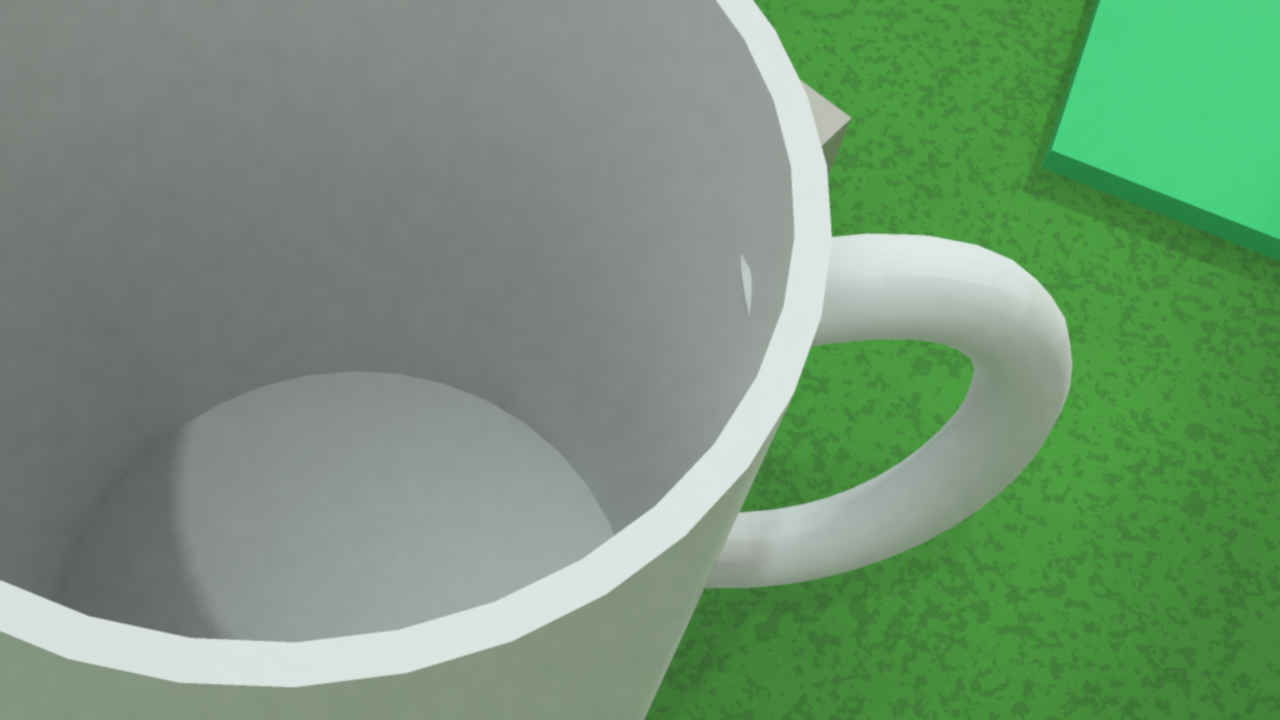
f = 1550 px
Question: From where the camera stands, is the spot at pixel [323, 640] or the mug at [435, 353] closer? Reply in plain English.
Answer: The spot at pixel [323, 640] is closer.

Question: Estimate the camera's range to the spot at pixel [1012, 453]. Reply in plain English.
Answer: It's roughly 0.169 meters from the lens.

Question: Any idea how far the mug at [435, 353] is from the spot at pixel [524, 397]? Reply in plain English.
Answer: Around 0.014 meters, point to point.

